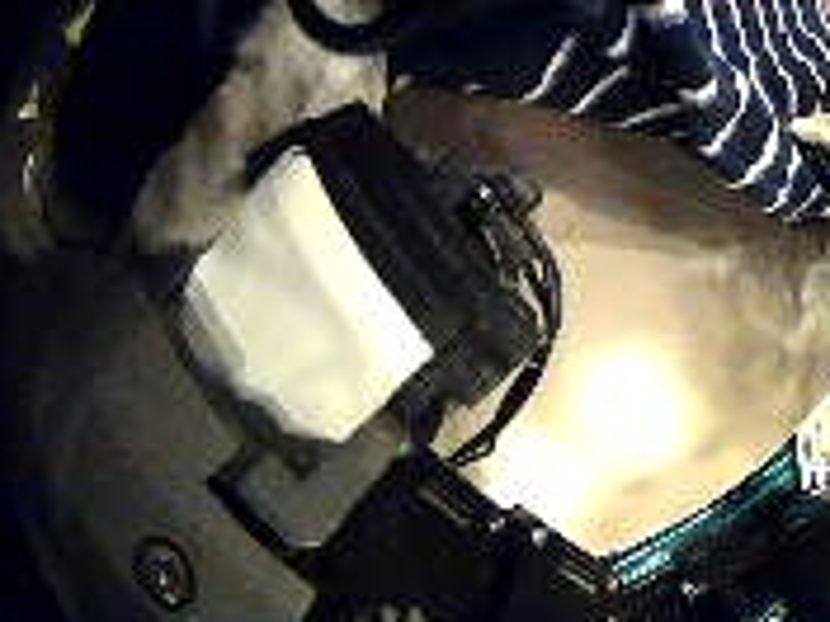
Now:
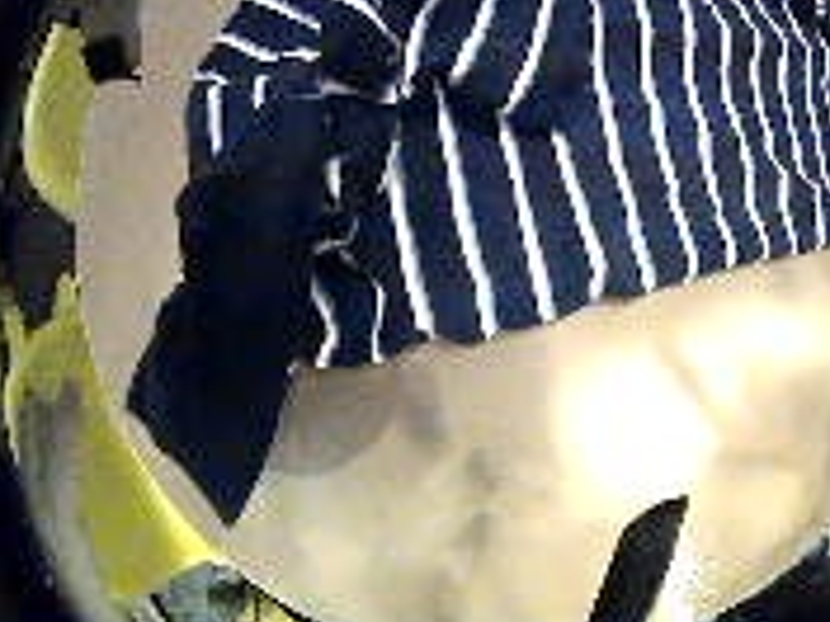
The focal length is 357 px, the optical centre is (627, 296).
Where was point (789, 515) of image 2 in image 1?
[720, 414]
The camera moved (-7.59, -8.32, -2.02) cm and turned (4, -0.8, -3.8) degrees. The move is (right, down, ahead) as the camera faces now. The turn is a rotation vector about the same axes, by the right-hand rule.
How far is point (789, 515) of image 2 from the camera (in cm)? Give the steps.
Match in image 1: (720, 414)
Lens distortion: too large to triangulate
Depth by eye ≈ 26.3 cm
